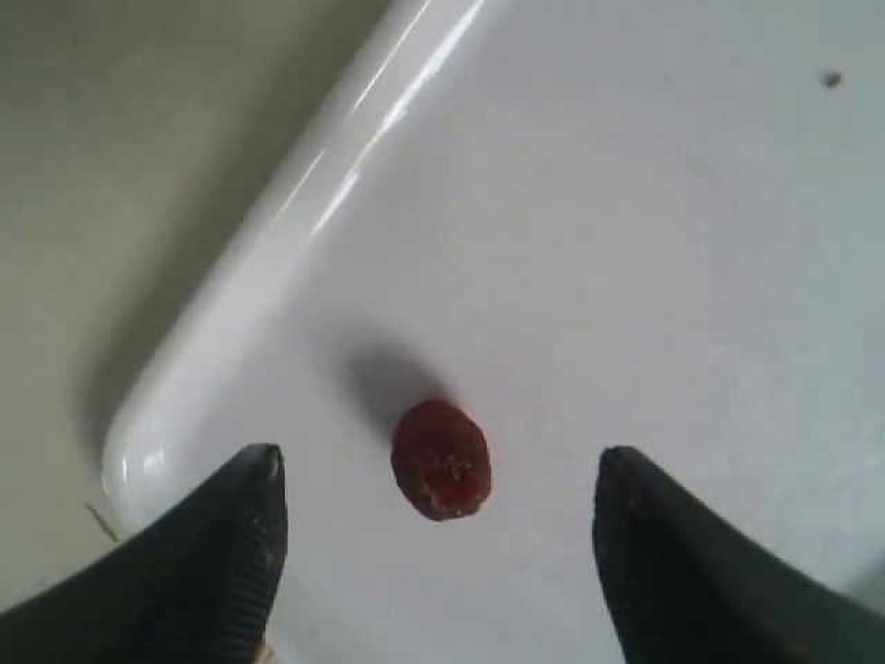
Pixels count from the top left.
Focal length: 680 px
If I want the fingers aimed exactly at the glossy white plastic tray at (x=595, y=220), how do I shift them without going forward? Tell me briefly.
Go 0.039 meters right and 0.033 meters up.
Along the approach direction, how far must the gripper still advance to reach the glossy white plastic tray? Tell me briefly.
Close to 0.060 meters.
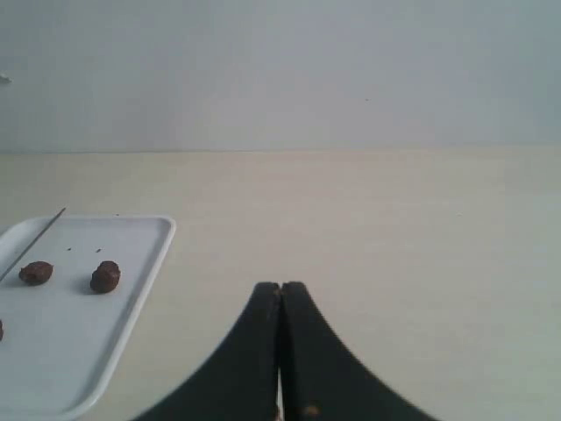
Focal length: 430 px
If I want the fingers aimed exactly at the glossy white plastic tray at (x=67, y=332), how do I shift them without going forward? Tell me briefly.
Go 0.178 meters left and 0.170 meters down.
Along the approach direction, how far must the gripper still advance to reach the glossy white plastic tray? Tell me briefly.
Close to 0.208 meters.
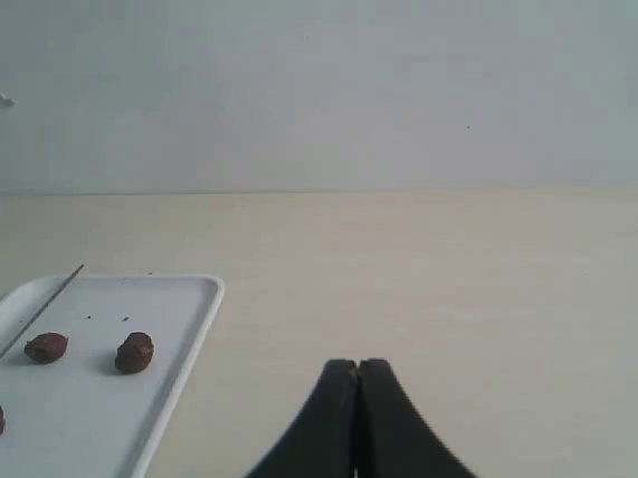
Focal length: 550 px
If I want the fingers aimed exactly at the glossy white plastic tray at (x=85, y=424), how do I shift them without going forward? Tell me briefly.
Go 0.178 meters left and 0.170 meters down.
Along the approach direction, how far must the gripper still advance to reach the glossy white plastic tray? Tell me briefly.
Close to 0.207 meters.
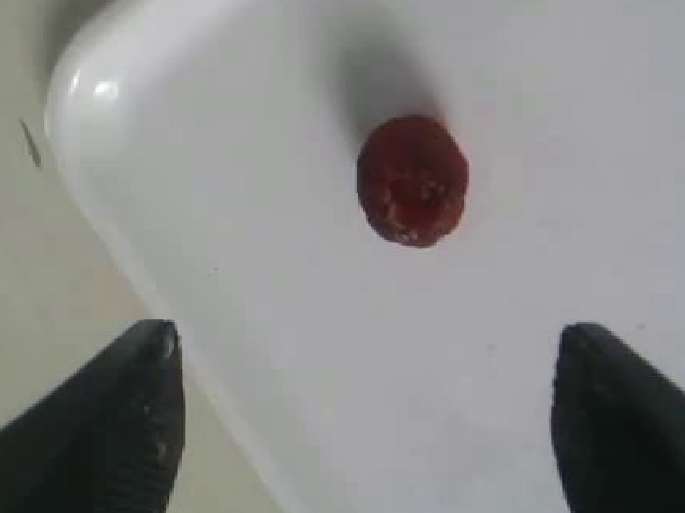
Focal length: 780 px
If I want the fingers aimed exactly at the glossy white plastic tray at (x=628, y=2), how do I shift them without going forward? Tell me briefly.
Go 0.055 meters right and 0.047 meters up.
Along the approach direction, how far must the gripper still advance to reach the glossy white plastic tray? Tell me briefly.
Close to 0.060 meters.
